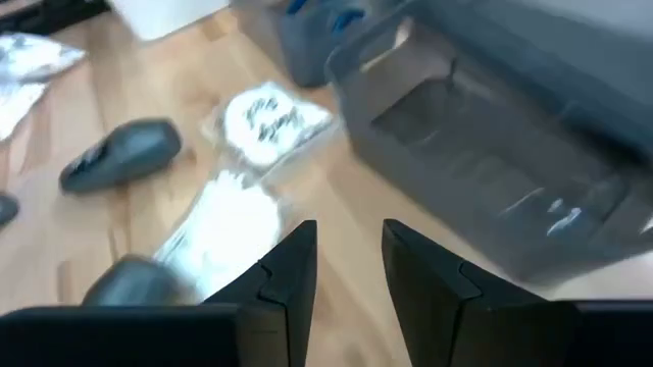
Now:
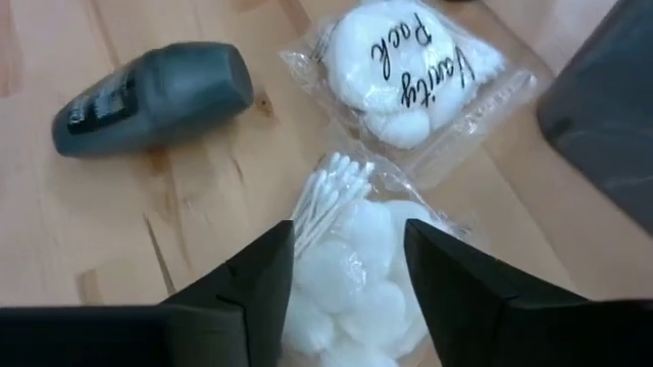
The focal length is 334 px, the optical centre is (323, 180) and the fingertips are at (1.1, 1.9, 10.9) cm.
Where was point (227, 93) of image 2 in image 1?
[160, 144]
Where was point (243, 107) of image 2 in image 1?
[172, 154]
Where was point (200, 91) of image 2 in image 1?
[145, 145]
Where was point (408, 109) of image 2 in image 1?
[263, 142]
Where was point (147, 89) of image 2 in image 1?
[114, 147]
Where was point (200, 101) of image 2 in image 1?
[144, 150]
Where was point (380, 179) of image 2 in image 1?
[246, 182]
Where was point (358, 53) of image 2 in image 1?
[236, 115]
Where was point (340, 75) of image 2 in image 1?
[227, 129]
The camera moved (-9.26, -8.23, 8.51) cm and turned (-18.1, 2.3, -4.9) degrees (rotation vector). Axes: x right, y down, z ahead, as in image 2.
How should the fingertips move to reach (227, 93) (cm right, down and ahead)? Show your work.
In image 1: (160, 144)
Lens distortion: small
Without the rotation = (160, 144) rotated by (18.1, -2.3, 4.9) degrees = (135, 11)
Disparity in x = 135 - 227 = -92 px
Pixels from centre = 135 - 323 = -188 px
Depth = (focal length * move right - pixels from centre * move ahead) / disparity = (334 * (-9.26) - (-188) * 8.51) / (-92) = (-3092.84 - (-1599.88)) / (-92) = -1492.96 / (-92) = 16.2 cm
Right of the camera = (x - centre x) * depth / focal length = (227 - 323) * 16.2 / 334 = -4.7 cm
Down from the camera = (y - centre y) * depth / focal length = (93 - 180) * 16.2 / 334 = -4.2 cm
From the fingertips = (right, down, depth) - fingertips = (-4.7, -4.2, 16.2) - (1.1, 1.9, 10.9) = (-5.8, -6.1, 5.3) cm
Is that point where the fingertips would close? no
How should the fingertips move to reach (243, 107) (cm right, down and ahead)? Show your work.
In image 1: (172, 154)
Lens distortion: small
Without the rotation = (172, 154) rotated by (18.1, -2.3, 4.9) degrees = (149, 24)
Disparity in x = 149 - 243 = -94 px
Pixels from centre = 149 - 323 = -174 px
Depth = (focal length * move right - pixels from centre * move ahead) / disparity = (334 * (-9.26) - (-174) * 8.51) / (-94) = (-3092.84 - (-1480.74)) / (-94) = -1612.1 / (-94) = 17.1 cm
Right of the camera = (x - centre x) * depth / focal length = (243 - 323) * 17.1 / 334 = -4.1 cm
Down from the camera = (y - centre y) * depth / focal length = (107 - 180) * 17.1 / 334 = -3.7 cm
From the fingertips = (right, down, depth) - fingertips = (-4.1, -3.7, 17.1) - (1.1, 1.9, 10.9) = (-5.2, -5.6, 6.2) cm
Is that point where the fingertips would close? no
